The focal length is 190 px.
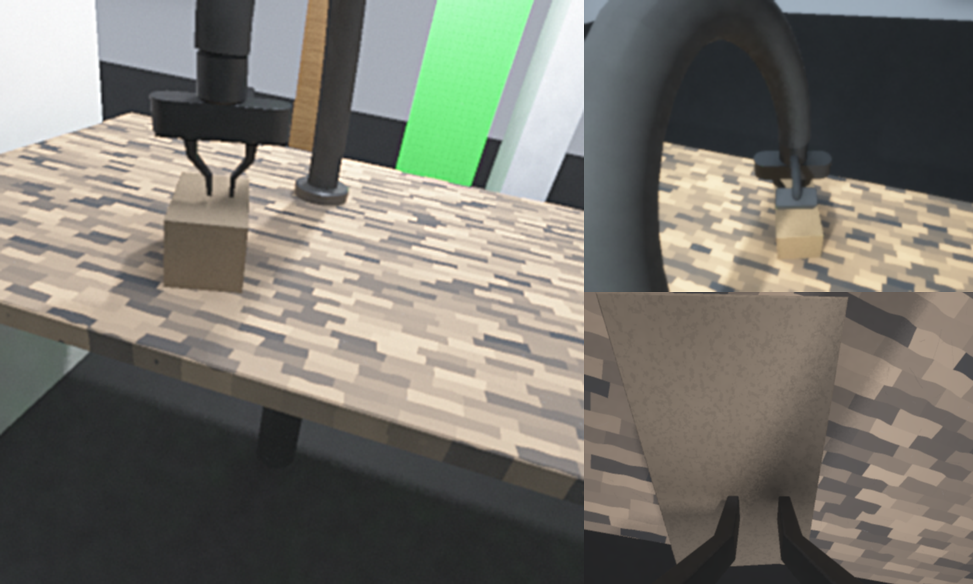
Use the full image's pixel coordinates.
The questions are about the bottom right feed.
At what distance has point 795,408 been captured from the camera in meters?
0.082

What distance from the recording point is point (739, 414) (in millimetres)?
80

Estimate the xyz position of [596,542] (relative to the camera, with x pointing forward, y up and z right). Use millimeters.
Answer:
(986, -581, -1019)

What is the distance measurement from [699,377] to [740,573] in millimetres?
1500

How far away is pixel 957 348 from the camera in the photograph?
0.532 ft

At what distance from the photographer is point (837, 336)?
7.3 centimetres

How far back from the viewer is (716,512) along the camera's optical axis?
0.329ft

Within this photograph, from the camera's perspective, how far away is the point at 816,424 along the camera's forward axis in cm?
8.7

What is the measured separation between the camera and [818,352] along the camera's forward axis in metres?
0.074

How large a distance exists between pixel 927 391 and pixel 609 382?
252 millimetres

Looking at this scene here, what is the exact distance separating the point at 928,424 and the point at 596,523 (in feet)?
1.121

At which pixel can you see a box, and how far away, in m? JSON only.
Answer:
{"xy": [728, 405], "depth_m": 0.078}

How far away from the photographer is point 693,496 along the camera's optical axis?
3.70 inches

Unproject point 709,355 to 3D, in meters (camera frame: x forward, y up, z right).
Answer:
(0.069, 0.030, -0.026)
